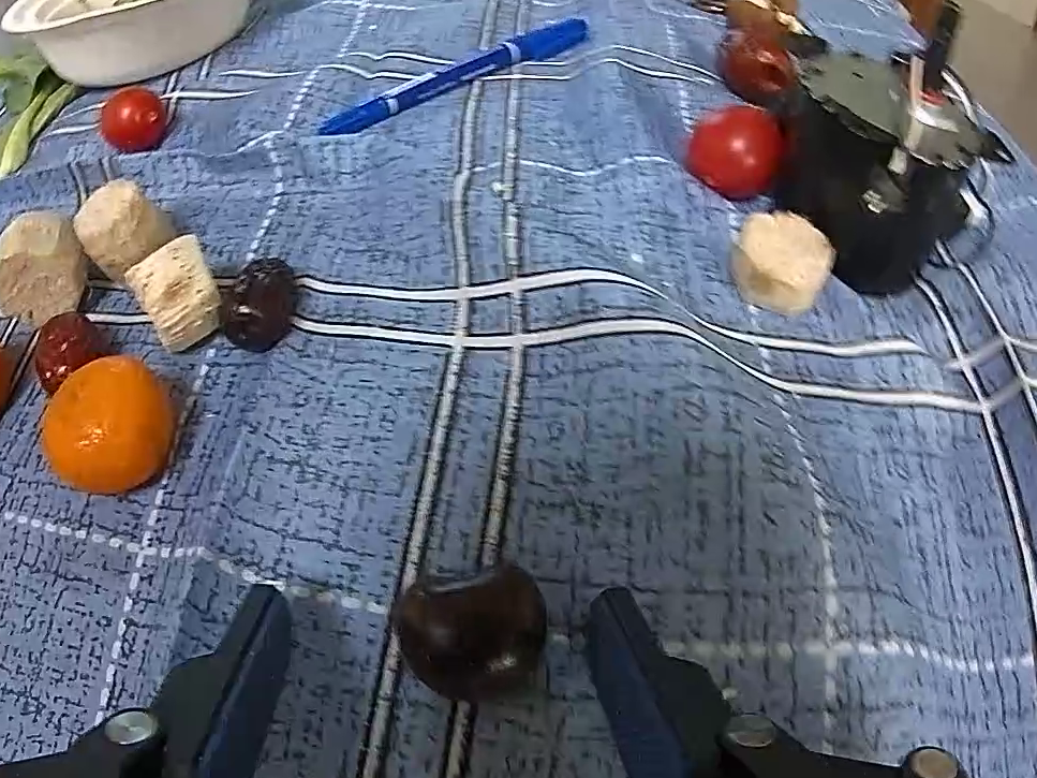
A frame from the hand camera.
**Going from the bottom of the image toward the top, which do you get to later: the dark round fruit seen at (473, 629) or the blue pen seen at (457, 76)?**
the blue pen

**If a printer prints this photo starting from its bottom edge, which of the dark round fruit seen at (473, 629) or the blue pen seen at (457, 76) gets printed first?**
the dark round fruit

